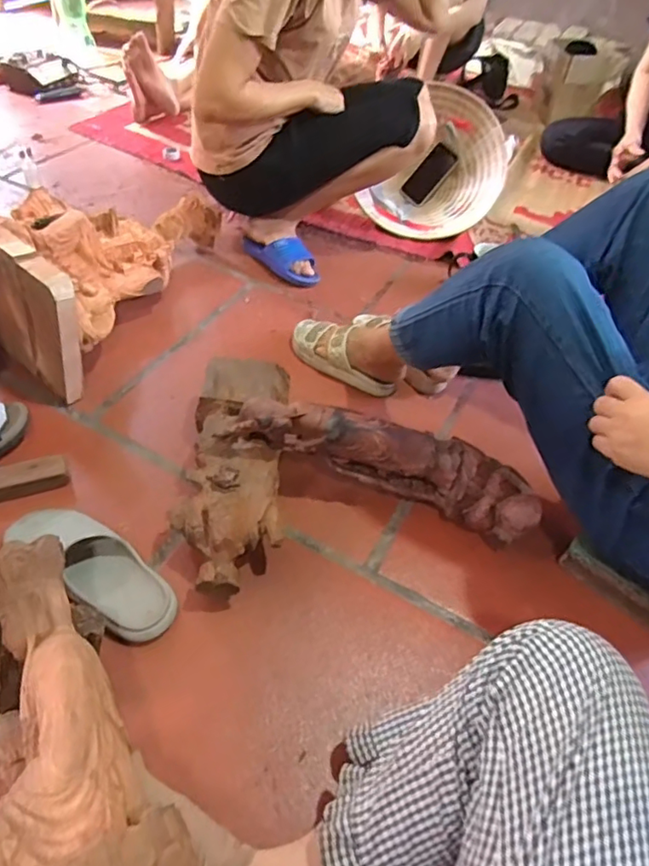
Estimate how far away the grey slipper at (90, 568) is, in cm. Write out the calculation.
Edges: (31, 512), (168, 629)
Physical size across the line of sight ≈ 23.5 cm
Apparent size = √((168 - 31)² + (629 - 512)²) = 180 px
Focal length ≈ 560 px
Depth = focal length × physical size / apparent size = 560 × 23.5 / 180 = 73.1 cm
